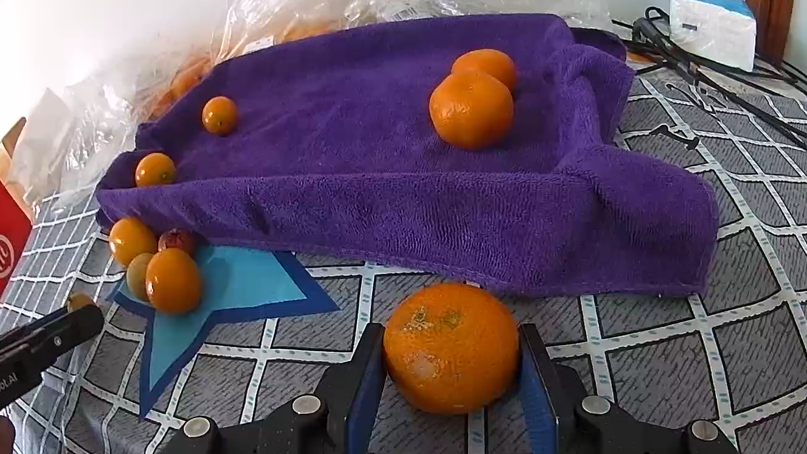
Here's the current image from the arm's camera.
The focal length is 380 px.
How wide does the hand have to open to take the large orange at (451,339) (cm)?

3.8

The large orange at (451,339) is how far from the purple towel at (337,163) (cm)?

13.9

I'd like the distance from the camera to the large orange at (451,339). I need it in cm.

9.7

